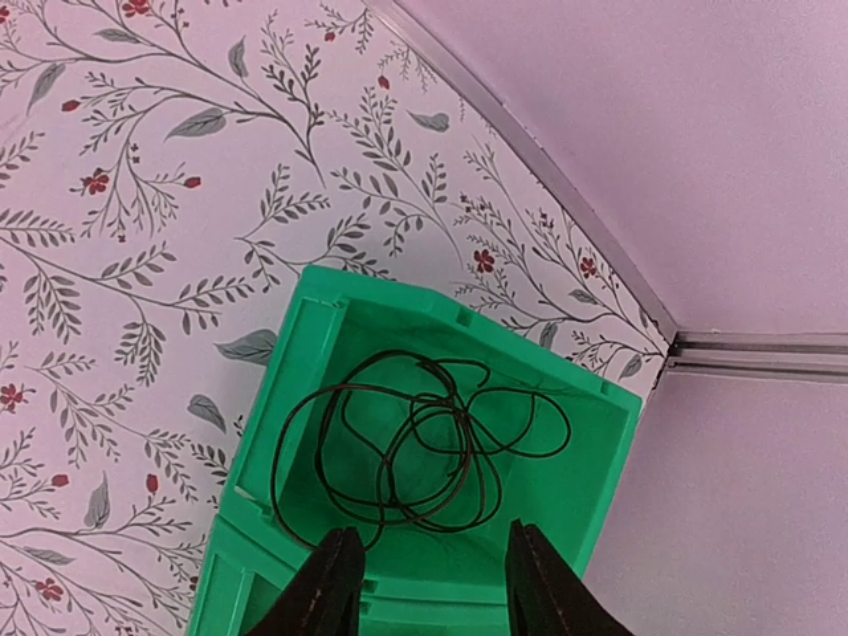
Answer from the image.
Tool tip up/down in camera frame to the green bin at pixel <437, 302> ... Up
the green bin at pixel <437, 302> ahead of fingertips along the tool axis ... 9.2 cm
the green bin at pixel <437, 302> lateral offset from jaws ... Right: 0.4 cm
